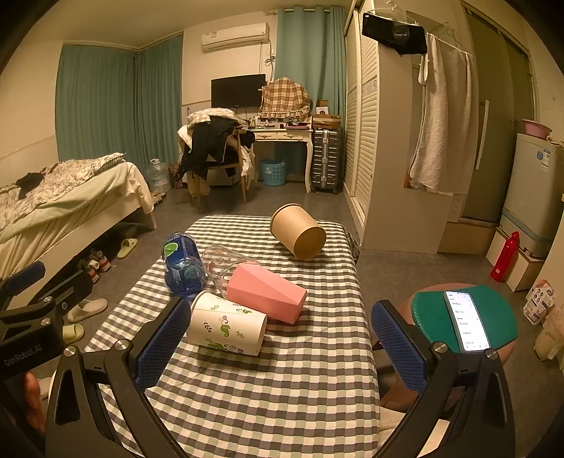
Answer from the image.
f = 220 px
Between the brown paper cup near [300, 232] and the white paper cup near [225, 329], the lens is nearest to the white paper cup.
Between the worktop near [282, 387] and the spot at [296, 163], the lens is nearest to the worktop near [282, 387].
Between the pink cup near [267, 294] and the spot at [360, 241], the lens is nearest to the pink cup near [267, 294].
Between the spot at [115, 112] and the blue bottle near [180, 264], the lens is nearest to the blue bottle near [180, 264].
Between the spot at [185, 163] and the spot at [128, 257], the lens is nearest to the spot at [128, 257].
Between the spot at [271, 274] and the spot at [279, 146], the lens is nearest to the spot at [271, 274].
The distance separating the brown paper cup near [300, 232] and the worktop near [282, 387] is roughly 10.1 inches.
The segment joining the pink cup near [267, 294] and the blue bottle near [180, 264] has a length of 5.6 inches.
